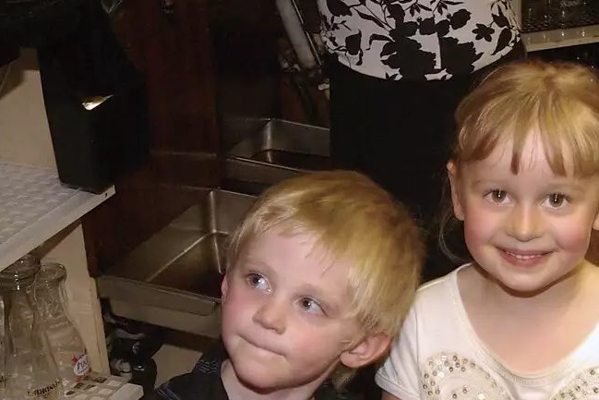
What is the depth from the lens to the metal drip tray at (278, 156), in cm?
275.0
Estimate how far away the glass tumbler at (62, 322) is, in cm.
216.2
